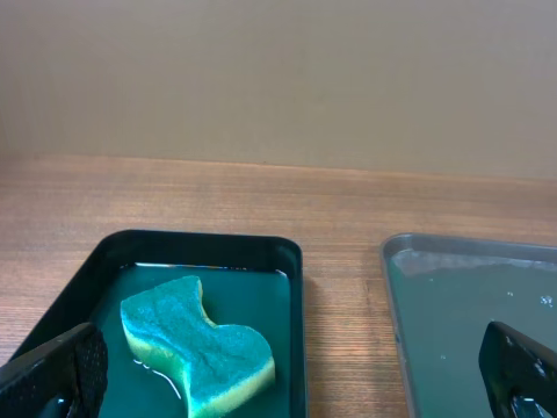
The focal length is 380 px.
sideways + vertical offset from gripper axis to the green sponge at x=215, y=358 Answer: Shift it 2.0 in to the left and 5.0 in down.
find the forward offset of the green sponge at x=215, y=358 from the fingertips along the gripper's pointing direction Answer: 4.3 in ahead.
